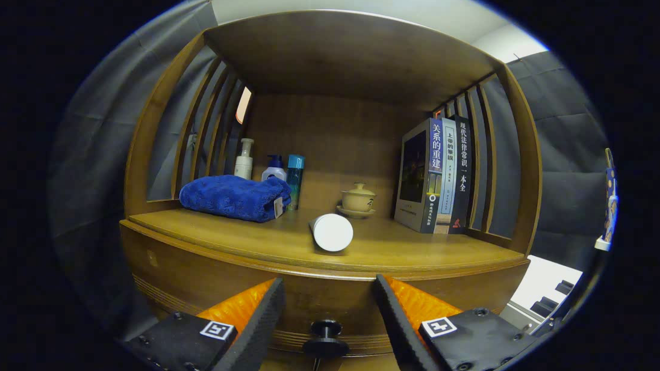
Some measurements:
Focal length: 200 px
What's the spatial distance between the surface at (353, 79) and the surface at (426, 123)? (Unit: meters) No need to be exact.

0.23 meters

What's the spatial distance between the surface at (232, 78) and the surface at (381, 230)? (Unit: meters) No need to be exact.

0.53 meters

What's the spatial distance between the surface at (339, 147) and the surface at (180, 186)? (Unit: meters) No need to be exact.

0.41 meters

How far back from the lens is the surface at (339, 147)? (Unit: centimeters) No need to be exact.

54 centimeters

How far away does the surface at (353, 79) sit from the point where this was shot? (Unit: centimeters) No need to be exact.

43 centimeters

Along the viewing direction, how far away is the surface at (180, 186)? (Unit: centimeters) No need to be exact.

28 centimeters

